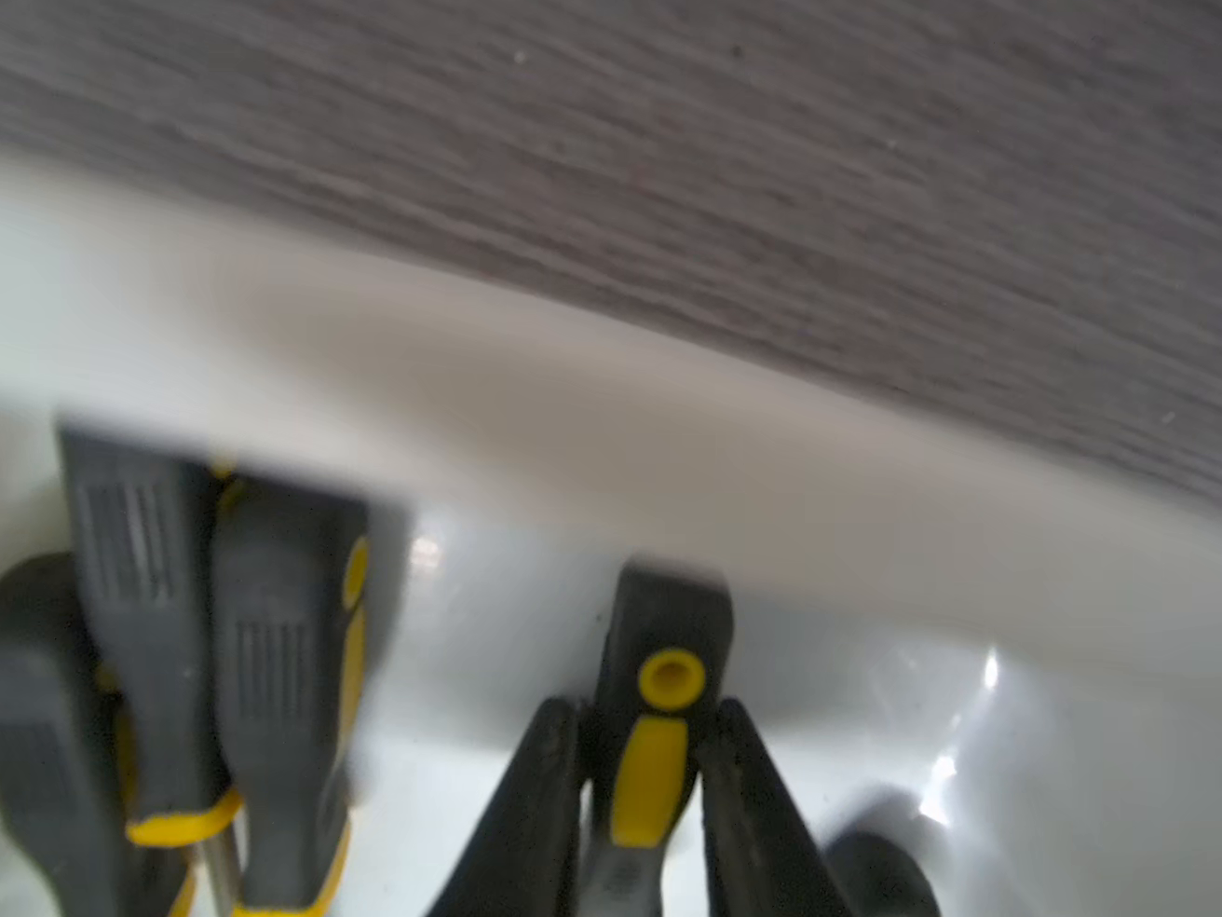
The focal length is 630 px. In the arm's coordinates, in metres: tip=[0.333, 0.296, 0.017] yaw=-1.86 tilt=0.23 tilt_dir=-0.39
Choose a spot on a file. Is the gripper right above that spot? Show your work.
File: pixel (668, 630)
Where the gripper would land: (657, 727)
Gap right in the picture ≈ 0.001 m
Gap up in the picture ≈ 0.023 m
Picture right, in the arm's axes = (cos(yaw), sin(yaw)) = (cos(-1.86), sin(-1.86)) = (-0.285, -0.958)
Picture up, in the arm's axes = (-sin(yaw), cos(yaw)) = (0.958, -0.285)
Move = gap right · picture right + gap up · picture up = 0.001 · (-0.285, -0.958) + 0.023 · (0.958, -0.285) = (0.022, -0.008) m
New position = tip + move = (0.333, 0.296) + (0.022, -0.008) = (0.355, 0.288) m
Distance to move = √(0.022² + (-0.008)²) = 0.023 m
Lined up (within 0.02 m)? 0.023 ≥ 0.02, so no
